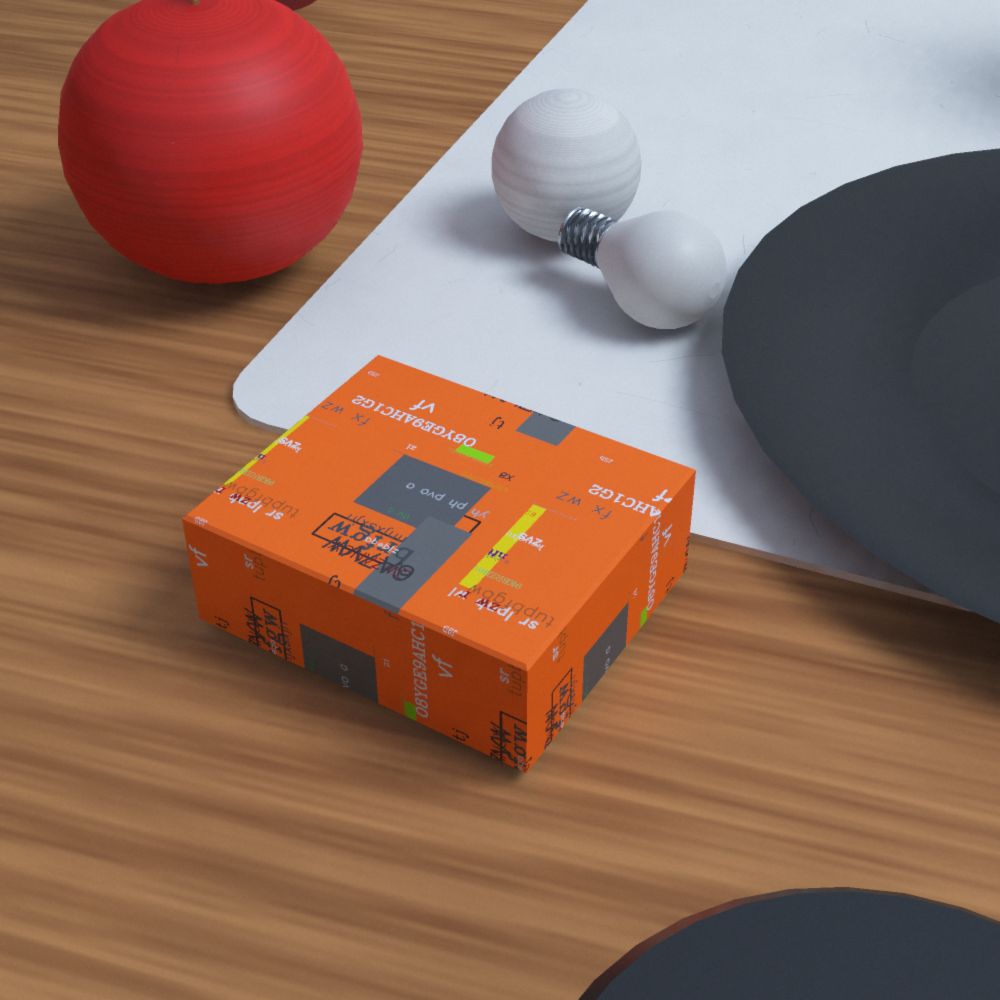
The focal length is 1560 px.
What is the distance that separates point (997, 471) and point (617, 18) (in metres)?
0.284

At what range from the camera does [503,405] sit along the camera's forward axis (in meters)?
0.342

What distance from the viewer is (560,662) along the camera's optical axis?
0.966 ft

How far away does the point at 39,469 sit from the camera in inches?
14.82

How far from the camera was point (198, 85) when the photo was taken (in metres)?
0.385

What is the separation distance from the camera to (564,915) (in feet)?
0.911

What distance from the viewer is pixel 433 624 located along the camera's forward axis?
0.950 feet

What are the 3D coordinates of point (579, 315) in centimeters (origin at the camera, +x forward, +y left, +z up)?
(42.4, -2.2, 5.0)

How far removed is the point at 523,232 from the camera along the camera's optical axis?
458 mm

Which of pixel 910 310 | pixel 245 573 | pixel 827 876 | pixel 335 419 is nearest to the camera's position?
pixel 827 876

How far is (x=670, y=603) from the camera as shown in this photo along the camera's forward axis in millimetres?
340

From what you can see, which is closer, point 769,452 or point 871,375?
point 769,452

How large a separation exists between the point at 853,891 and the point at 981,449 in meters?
0.242

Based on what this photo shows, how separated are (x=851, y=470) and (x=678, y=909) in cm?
11.8

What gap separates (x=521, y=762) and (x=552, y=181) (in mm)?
187

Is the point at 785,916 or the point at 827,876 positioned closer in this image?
the point at 785,916

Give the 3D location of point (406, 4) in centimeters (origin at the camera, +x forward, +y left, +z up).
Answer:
(59.5, 3.6, 18.9)

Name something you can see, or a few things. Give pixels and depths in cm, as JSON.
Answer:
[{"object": "box", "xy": [444, 554], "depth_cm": 30.4}, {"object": "ball", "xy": [564, 160], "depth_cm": 42.3}]
